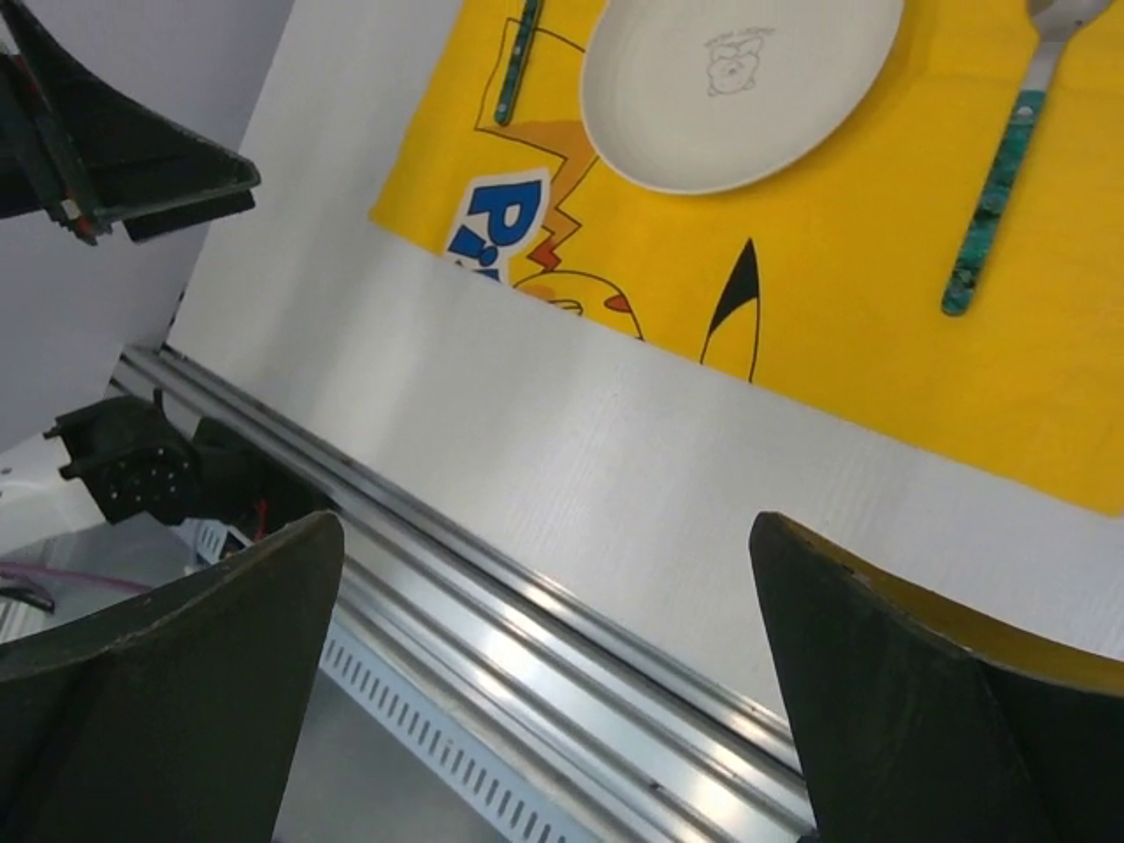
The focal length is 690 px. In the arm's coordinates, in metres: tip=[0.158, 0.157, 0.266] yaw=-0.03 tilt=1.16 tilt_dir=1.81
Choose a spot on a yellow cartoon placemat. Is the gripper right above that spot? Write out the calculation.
Yellow cartoon placemat: pixel (798, 281)
Going straight down, the gripper lands at: (799, 553)
Gap right in the picture: about 0.011 m
Gap up in the picture: about 0.152 m
Picture right, in the arm's axes = (cos(yaw), sin(yaw)) = (cos(-0.03), sin(-0.03)) = (1.000, -0.030)
Picture up, in the arm's axes = (-sin(yaw), cos(yaw)) = (0.030, 1.000)
Move = gap right * picture right + gap up * picture up = 0.011 * (1.000, -0.030) + 0.152 * (0.030, 1.000) = (0.016, 0.152) m
New position = tip + move = (0.158, 0.157) + (0.016, 0.152) = (0.174, 0.309) m
Distance to move = sqrt(0.016^2 + 0.152^2) = 0.153 m
Lined up (within 0.02 m)? 0.153 >= 0.02, so no
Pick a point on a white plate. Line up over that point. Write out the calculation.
White plate: pixel (708, 95)
Going straight down, the gripper lands at: (799, 553)
Gap right in the picture: about -0.033 m
Gap up in the picture: about 0.287 m
Picture right, in the arm's axes = (cos(yaw), sin(yaw)) = (cos(-0.03), sin(-0.03)) = (1.000, -0.030)
Picture up, in the arm's axes = (-sin(yaw), cos(yaw)) = (0.030, 1.000)
Move = gap right * picture right + gap up * picture up = -0.033 * (1.000, -0.030) + 0.287 * (0.030, 1.000) = (-0.024, 0.288) m
New position = tip + move = (0.158, 0.157) + (-0.024, 0.288) = (0.134, 0.445) m
Distance to move = sqrt((-0.024)^2 + 0.288^2) = 0.289 m
Lined up before the move (within 0.02 m)? 0.289 >= 0.02, so no
